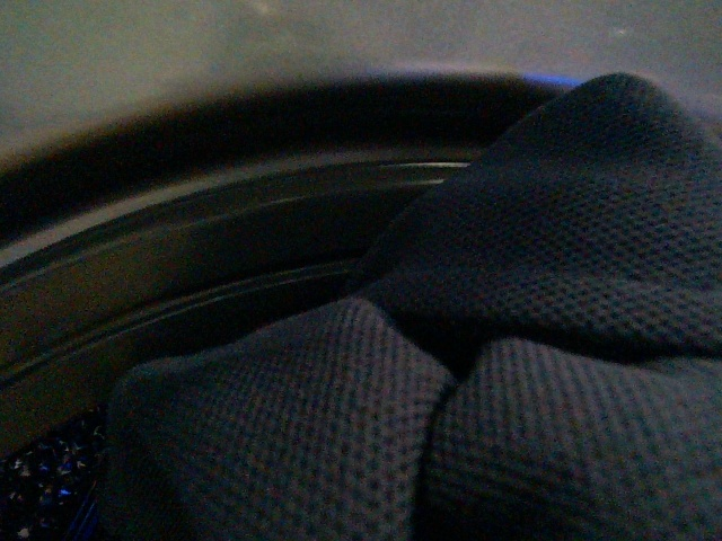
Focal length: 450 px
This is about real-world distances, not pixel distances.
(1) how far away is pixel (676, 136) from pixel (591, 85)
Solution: Roughly 1.7 centimetres.
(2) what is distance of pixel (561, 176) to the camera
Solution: Approximately 6.5 centimetres.
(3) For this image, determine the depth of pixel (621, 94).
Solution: I'd say 7.0 centimetres.
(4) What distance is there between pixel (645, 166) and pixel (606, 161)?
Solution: The distance is about 0.5 centimetres.
